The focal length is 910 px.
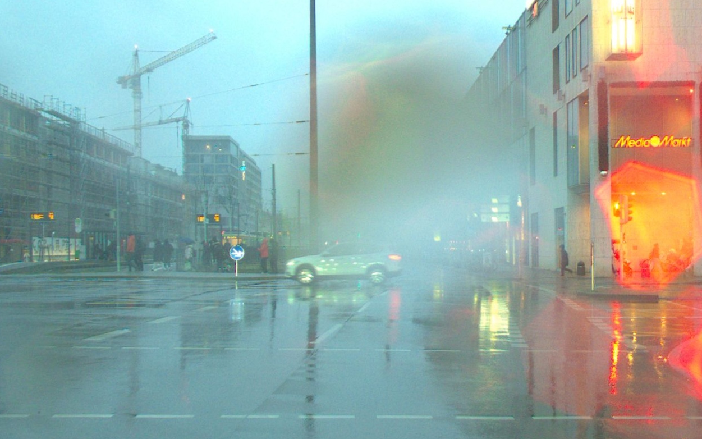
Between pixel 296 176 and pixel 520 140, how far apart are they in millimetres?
20886

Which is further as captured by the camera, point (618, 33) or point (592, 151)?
point (592, 151)

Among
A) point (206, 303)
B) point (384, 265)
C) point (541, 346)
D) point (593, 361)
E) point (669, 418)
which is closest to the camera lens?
point (669, 418)

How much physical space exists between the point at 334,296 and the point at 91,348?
2123cm

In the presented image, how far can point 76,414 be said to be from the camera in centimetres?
789

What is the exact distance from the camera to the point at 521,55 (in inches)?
2181

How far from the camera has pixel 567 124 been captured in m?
50.6

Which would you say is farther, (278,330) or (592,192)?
(592,192)

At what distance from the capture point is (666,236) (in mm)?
50111

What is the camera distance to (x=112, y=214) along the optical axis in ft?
152

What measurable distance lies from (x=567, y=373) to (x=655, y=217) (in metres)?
9.81

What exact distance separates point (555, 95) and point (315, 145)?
640 inches

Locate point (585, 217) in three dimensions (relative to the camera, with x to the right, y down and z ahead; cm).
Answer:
(1318, -12, 5018)

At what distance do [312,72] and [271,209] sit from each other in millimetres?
9368

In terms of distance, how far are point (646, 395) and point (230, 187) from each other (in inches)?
1248

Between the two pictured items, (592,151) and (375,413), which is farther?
(592,151)

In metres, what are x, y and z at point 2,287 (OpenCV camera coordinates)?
(-15.75, 2.97, 42.50)

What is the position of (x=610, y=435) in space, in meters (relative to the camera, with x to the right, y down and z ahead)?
(2.10, 1.67, 7.15)

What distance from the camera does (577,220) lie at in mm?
50256

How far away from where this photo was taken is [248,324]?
39636mm

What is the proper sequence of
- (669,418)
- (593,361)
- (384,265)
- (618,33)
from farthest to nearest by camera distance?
(593,361)
(384,265)
(618,33)
(669,418)

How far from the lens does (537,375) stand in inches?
2175

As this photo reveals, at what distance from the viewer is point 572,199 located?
50.3 meters
